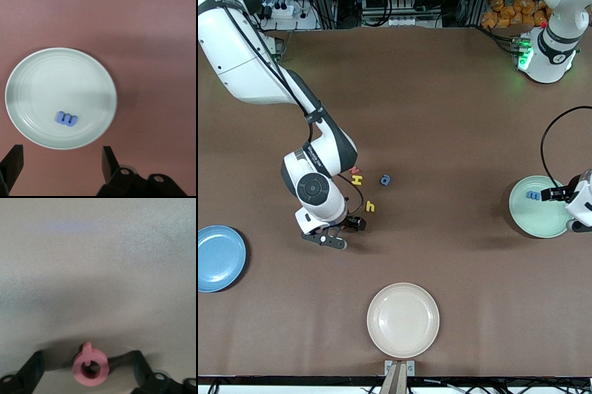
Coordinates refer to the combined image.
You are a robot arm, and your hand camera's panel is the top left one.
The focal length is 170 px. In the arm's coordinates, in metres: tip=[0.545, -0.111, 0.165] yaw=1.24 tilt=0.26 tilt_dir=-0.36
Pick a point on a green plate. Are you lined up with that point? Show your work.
Green plate: pixel (61, 74)
Where the gripper would land: (68, 96)
Offset right in the picture: about -0.011 m
Offset up in the picture: about 0.042 m
Picture right, in the arm's axes = (cos(yaw), sin(yaw)) = (cos(1.24), sin(1.24)) = (0.325, 0.946)
Picture up, in the arm's axes = (-sin(yaw), cos(yaw)) = (-0.946, 0.325)
Move = offset right * picture right + offset up * picture up = -0.011 * (0.325, 0.946) + 0.042 * (-0.946, 0.325) = (-0.043, 0.003) m
New position = tip + move = (0.545, -0.111) + (-0.043, 0.003) = (0.502, -0.108) m
Length of the move = sqrt((-0.043)^2 + 0.003^2) = 0.043 m
Lined up (within 0.02 m)? 0.043 >= 0.02, so no
